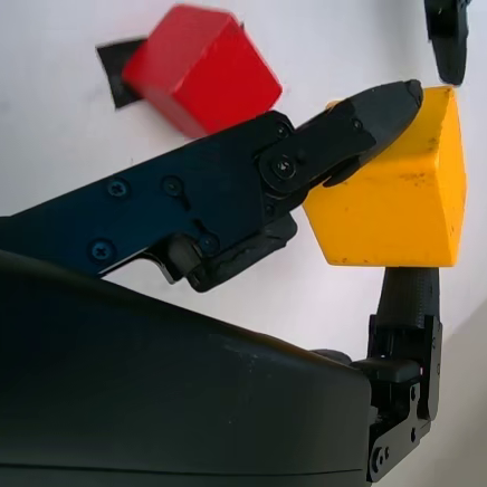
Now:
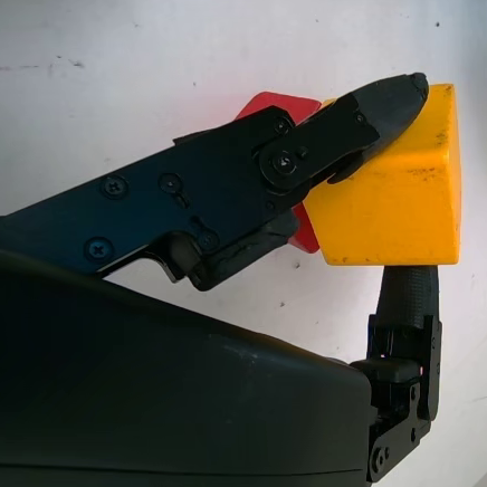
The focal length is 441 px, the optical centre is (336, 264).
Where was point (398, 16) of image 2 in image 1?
out of view
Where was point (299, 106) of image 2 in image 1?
[212, 16]
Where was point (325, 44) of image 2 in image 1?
out of view
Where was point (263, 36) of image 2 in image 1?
out of view
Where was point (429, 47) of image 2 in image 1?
out of view
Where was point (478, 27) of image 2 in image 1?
out of view
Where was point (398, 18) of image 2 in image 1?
out of view
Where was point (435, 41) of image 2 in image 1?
out of view
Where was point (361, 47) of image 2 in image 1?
out of view
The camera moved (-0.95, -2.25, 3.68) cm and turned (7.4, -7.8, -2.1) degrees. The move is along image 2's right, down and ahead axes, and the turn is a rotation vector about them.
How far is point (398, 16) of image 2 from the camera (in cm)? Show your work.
Same point in image 1: out of view, so can't triangulate
Estimated depth ≈ 24.2 cm
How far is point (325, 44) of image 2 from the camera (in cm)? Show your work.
Same point in image 1: out of view, so can't triangulate
Estimated depth ≈ 21.9 cm
